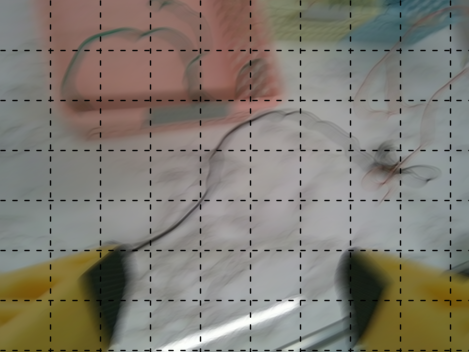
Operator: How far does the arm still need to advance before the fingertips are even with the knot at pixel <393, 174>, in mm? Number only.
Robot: 328
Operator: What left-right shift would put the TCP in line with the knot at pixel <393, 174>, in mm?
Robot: 246 to the right
